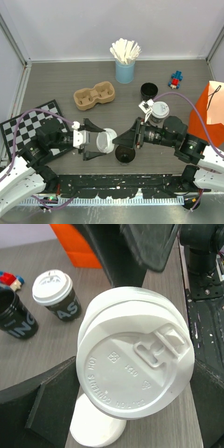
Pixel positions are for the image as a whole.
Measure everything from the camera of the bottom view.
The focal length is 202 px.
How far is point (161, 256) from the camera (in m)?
0.105
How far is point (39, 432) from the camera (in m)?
0.086
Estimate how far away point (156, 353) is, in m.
0.122
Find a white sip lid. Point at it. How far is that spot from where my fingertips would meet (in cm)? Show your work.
Where the fingertips would meet: pixel (134, 361), depth ≈ 14.9 cm
White sip lid: pixel (137, 364), depth ≈ 12.3 cm
Ahead = object depth - fingertip depth = 12.3 - 14.9 = -2.6 cm
Right of the fingertips ≈ 0.2 cm
Down from the fingertips ≈ -0.1 cm
Distance = √(ahead² + right² + down²) = √((-2.6)² + 0.2² + (-0.1)²) = 2.6 cm
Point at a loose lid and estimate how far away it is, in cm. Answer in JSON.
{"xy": [96, 429], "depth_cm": 32.5}
